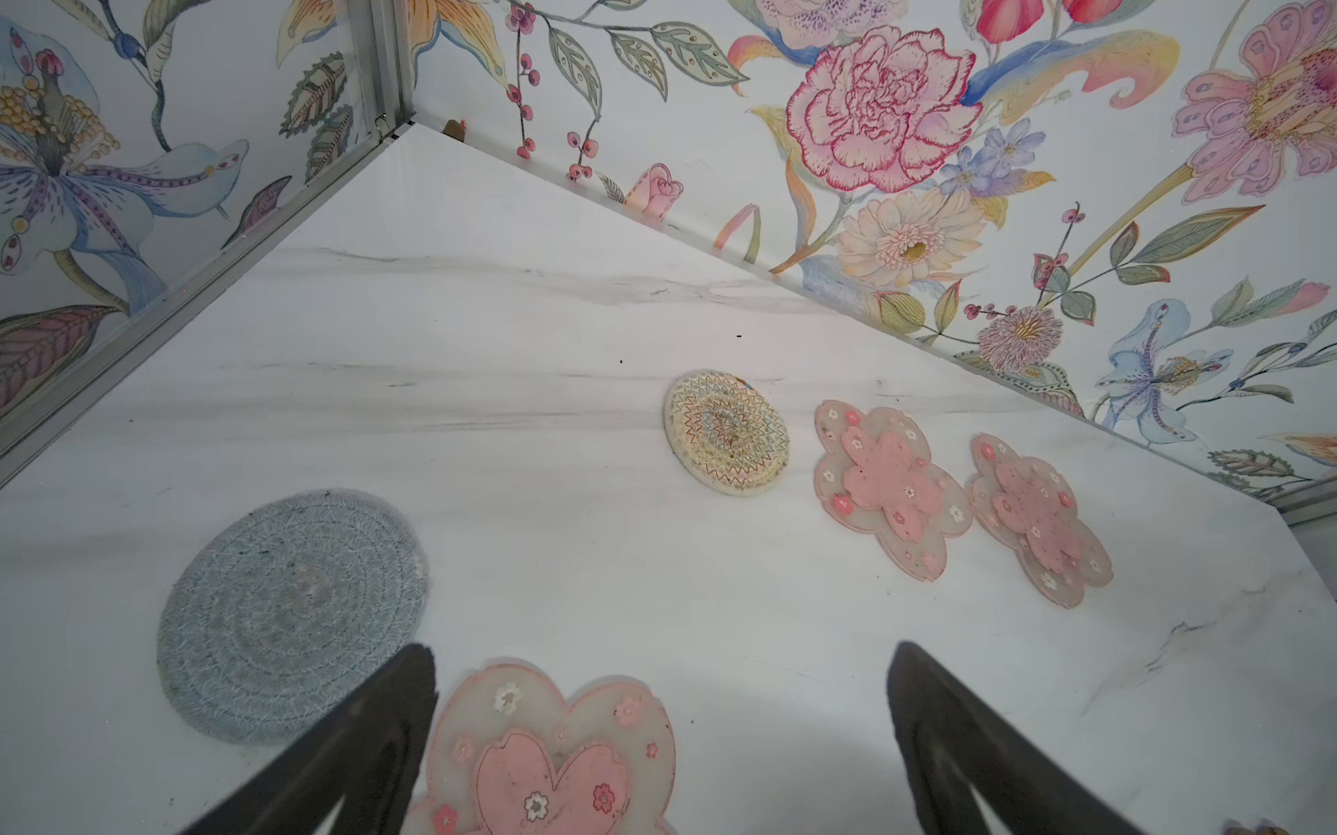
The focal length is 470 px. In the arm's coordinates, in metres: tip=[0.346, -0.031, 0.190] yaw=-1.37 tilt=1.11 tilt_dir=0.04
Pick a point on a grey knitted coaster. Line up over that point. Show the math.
Grey knitted coaster: pixel (290, 614)
Spot straight below the gripper: (546, 733)
Error right in the image ≈ -0.128 m
Error up in the image ≈ 0.044 m
Image right, in the arm's axes = (cos(yaw), sin(yaw)) = (cos(-1.37), sin(-1.37)) = (0.199, -0.980)
Image up, in the arm's axes = (-sin(yaw), cos(yaw)) = (0.980, 0.199)
Move = error right · image right + error up · image up = -0.128 · (0.199, -0.980) + 0.044 · (0.980, 0.199) = (0.018, 0.134) m
Goal = tip + move = (0.346, -0.031) + (0.018, 0.134) = (0.364, 0.103) m
Distance to move = √(0.018² + 0.134²) = 0.135 m
Lined up already (within 0.02 m)? 0.135 ≥ 0.02, so no
